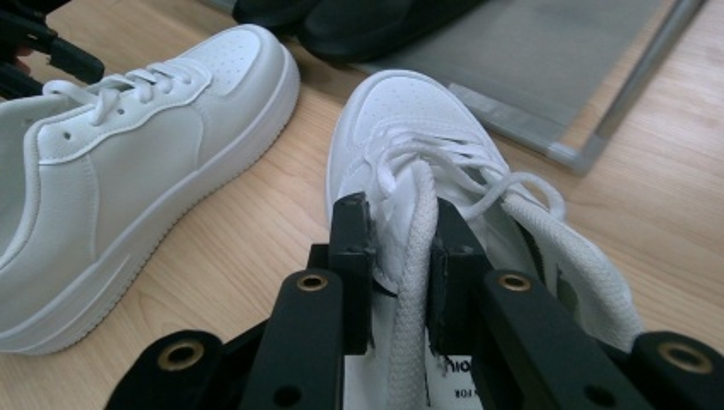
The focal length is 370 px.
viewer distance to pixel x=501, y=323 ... 2.5 inches.
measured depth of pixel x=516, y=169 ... 9.9 inches.
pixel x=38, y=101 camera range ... 8.2 inches.
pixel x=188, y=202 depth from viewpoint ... 10.3 inches.
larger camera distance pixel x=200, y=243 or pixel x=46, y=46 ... Pixel x=46, y=46.
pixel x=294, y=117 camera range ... 12.2 inches.
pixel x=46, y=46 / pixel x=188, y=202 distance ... 7.5 inches.
